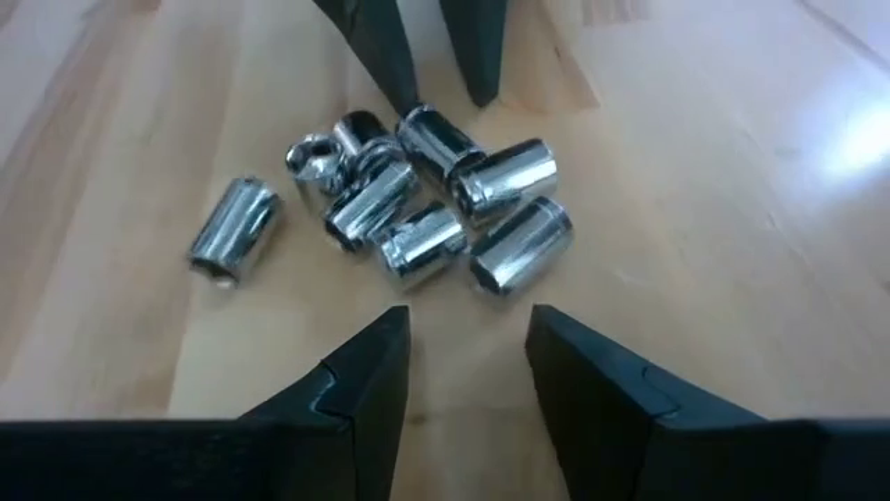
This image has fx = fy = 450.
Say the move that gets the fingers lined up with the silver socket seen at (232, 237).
6.3 cm to the left / 1.8 cm up
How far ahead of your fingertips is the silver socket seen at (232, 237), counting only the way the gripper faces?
1.1 cm
